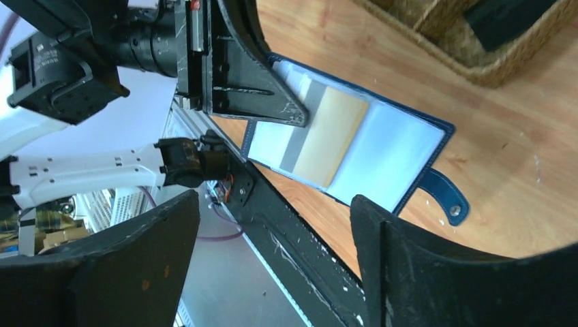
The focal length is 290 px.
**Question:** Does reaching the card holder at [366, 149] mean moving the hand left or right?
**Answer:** Right.

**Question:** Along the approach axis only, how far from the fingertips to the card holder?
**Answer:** ~7.6 cm.

